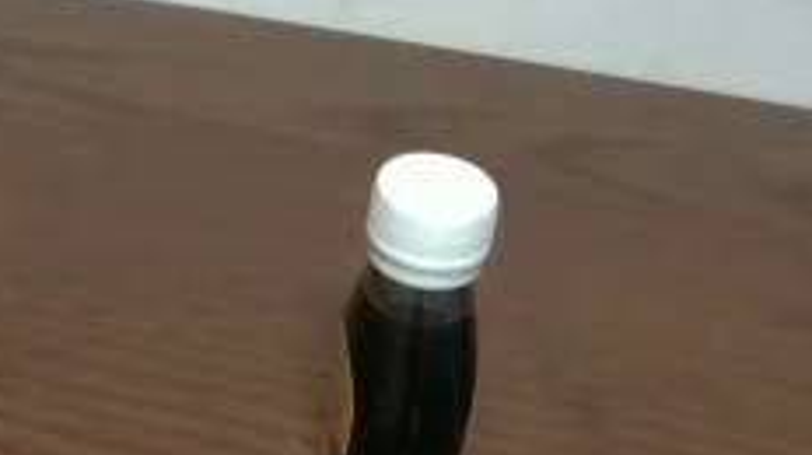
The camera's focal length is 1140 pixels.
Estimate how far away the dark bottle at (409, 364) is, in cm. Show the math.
Real size: about 3.2 cm
Edge pixels: (346, 356), (474, 373)
Size in the image = sqrt((474 - 346)^2 + (373 - 356)^2) = 129 px
Distance from the camera = focal length * real size / size in the image = 1140 * 3.2 / 129 = 28.3 cm
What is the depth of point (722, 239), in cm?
48.7
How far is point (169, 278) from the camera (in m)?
0.413
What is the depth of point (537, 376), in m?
0.393
